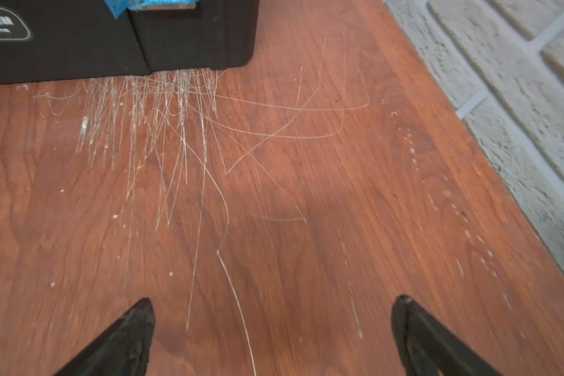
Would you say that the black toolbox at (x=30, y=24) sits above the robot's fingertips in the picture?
Yes.

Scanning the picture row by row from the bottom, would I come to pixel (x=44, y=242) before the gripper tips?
No.

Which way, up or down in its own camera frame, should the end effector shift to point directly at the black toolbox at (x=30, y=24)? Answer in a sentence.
For pointing at the black toolbox, the required shift in the wrist image is up.

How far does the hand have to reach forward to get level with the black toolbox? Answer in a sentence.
Along the gripper's pointing direction, the black toolbox lies ahead of the fingertips by 11.9 cm.

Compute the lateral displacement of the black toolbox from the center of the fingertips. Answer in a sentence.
I need to move sideways to line up with the black toolbox, and the move is 16.5 cm left.

